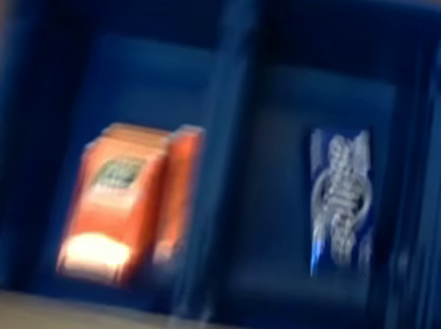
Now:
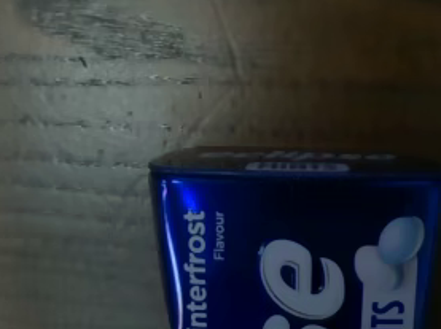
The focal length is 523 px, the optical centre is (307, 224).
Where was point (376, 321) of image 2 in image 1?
moved
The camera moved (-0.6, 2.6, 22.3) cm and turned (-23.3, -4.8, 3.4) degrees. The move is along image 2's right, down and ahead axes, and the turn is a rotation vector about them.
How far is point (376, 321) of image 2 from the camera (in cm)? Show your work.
Match in image 1: it moved, so can't triangulate
Depth: about 7.0 cm
